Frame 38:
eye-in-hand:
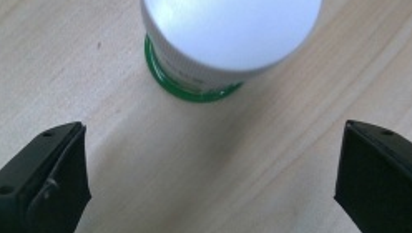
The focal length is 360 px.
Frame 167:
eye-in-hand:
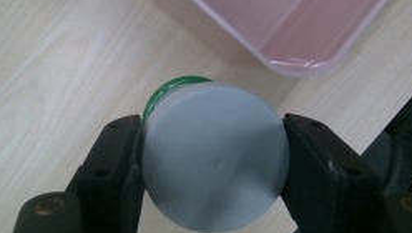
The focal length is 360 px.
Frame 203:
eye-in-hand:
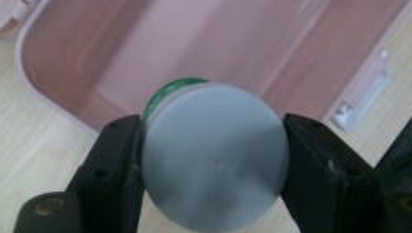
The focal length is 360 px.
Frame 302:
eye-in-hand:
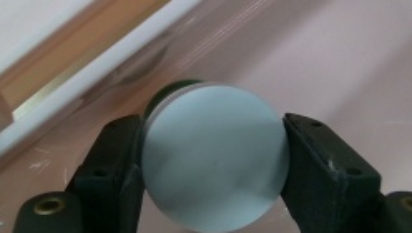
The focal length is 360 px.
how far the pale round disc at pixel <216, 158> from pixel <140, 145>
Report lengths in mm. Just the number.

20

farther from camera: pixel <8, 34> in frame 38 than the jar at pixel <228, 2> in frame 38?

yes

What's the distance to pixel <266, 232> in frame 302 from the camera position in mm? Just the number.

197

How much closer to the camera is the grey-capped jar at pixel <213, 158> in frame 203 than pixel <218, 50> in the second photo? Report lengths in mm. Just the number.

181

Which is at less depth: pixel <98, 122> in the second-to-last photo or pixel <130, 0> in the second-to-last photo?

pixel <98, 122> in the second-to-last photo

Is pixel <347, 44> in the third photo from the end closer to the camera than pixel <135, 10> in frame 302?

no

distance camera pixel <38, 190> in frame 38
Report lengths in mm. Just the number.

68

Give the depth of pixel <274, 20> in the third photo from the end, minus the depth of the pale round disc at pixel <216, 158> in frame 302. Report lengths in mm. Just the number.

202

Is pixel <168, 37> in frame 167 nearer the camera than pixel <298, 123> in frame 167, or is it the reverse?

pixel <298, 123> in frame 167

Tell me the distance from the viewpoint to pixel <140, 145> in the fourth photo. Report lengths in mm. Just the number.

93

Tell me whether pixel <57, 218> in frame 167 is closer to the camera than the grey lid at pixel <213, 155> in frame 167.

yes

